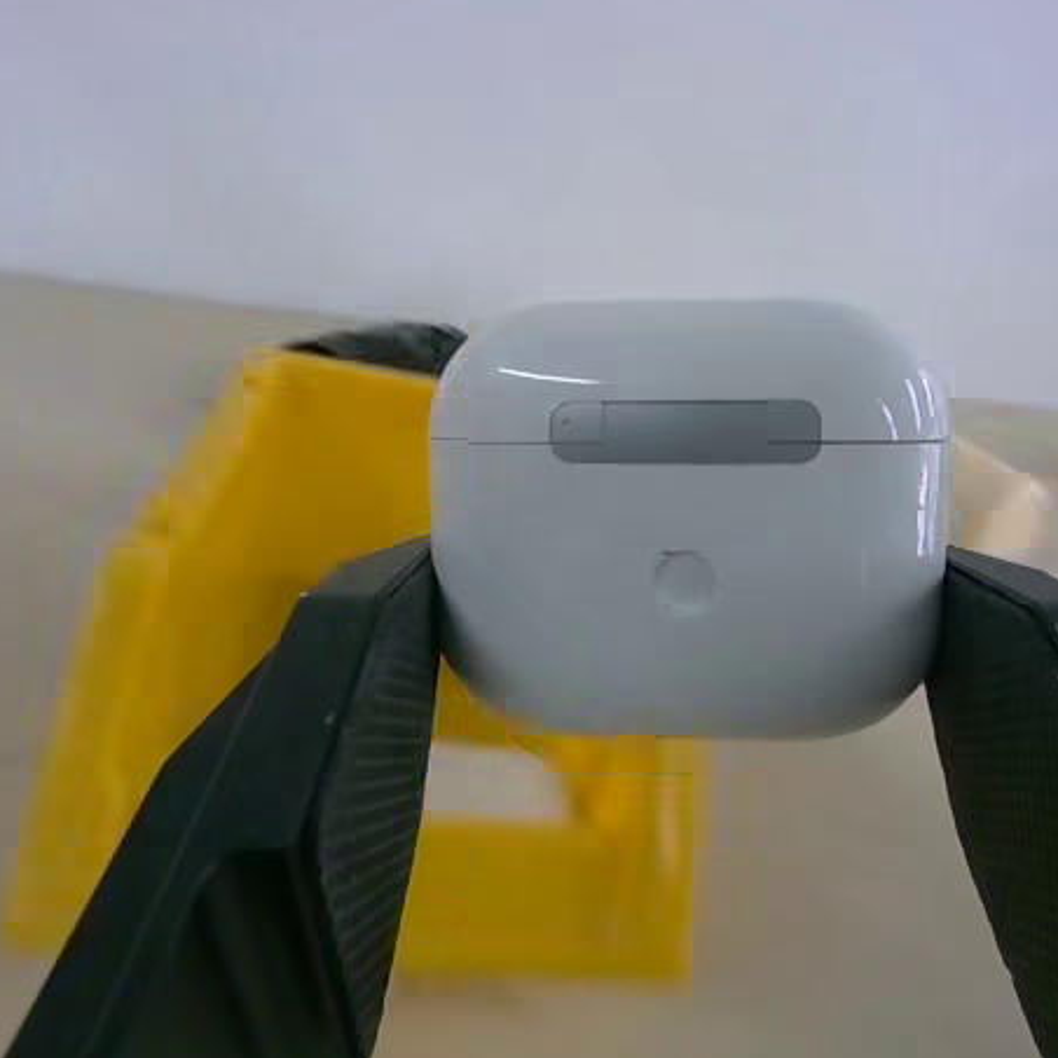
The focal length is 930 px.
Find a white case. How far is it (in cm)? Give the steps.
Pixel: (677, 555)
Endpoints: (434, 519), (944, 519)
Apparent span = 944 - 434 = 510 px
True span ~ 4.9 cm
Distance = focal length * true span / apparent span = 930 * 4.9 / 510 = 8.9 cm
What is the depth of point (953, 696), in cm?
8.9
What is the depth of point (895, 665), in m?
0.089
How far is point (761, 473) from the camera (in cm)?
8.8
